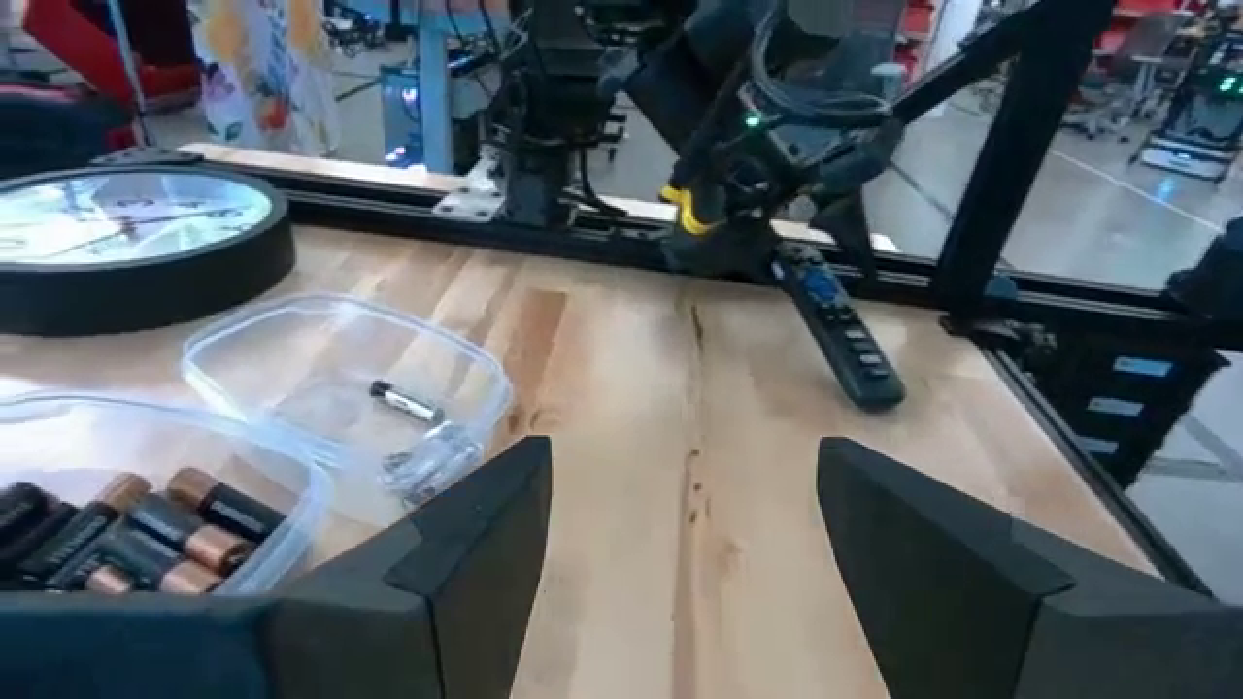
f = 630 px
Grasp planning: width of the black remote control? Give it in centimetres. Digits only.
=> 3.6
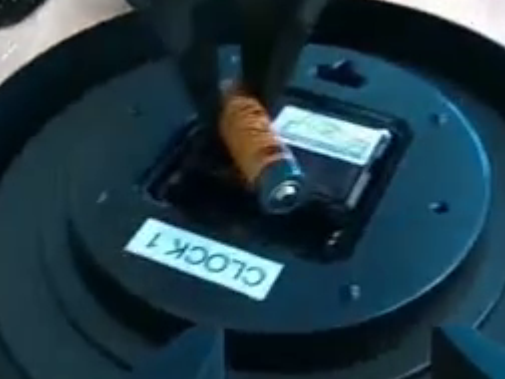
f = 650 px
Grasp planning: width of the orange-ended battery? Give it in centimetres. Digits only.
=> 1.4
